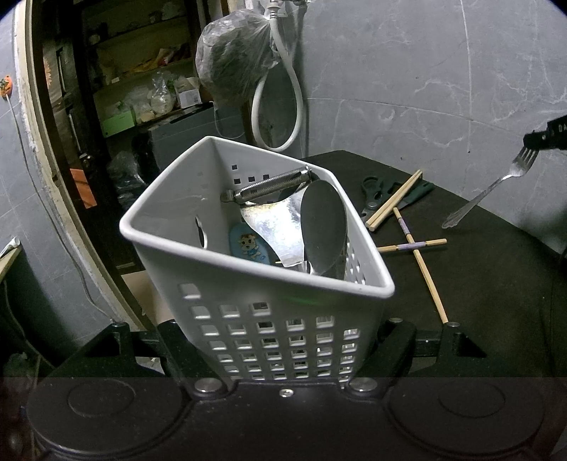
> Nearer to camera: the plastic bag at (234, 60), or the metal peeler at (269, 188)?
That would be the metal peeler.
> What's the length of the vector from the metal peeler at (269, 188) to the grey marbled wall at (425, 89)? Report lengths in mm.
My estimate is 420 mm.
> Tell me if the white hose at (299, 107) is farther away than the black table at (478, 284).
yes
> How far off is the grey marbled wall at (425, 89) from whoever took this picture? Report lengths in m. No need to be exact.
About 0.38 m.
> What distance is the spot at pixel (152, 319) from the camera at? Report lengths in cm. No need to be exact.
Around 122 cm.
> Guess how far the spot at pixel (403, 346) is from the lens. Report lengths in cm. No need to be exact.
8 cm or so.
